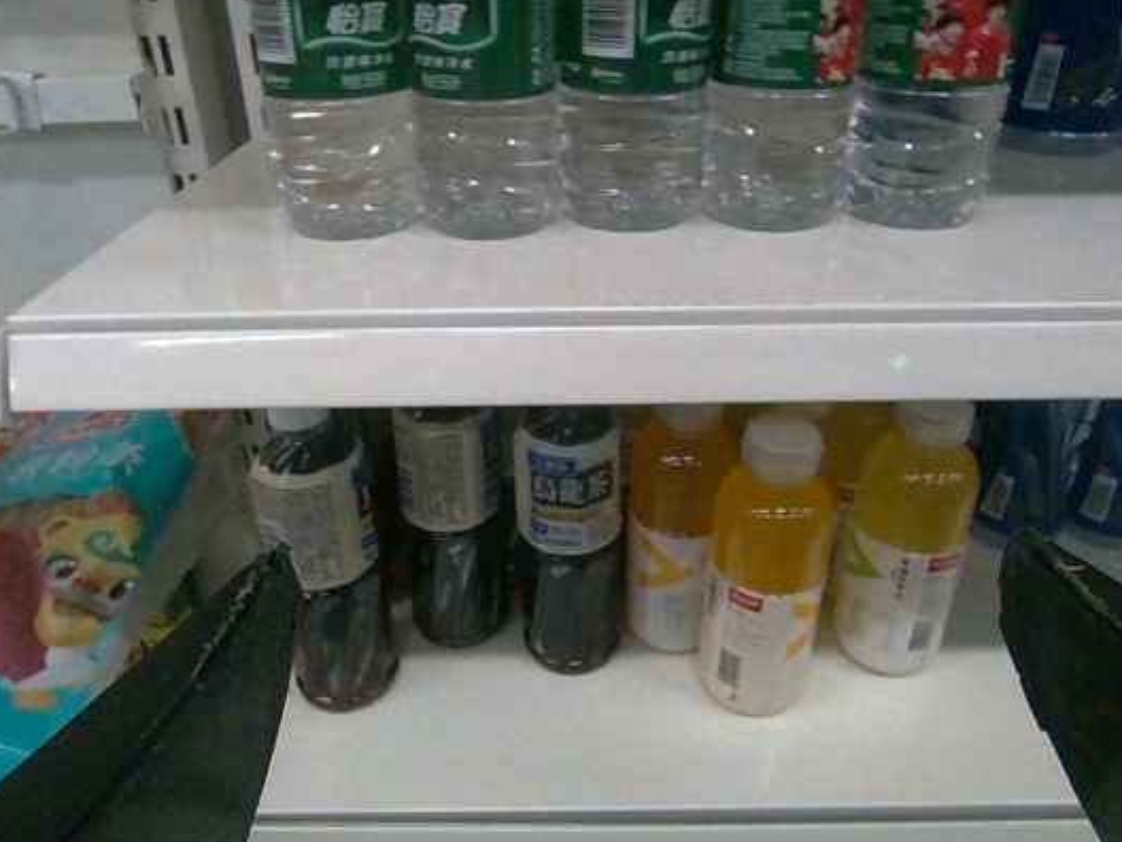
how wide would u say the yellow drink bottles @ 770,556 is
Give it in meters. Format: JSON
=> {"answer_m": 0.063}
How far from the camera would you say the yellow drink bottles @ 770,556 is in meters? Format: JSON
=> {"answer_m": 0.452}
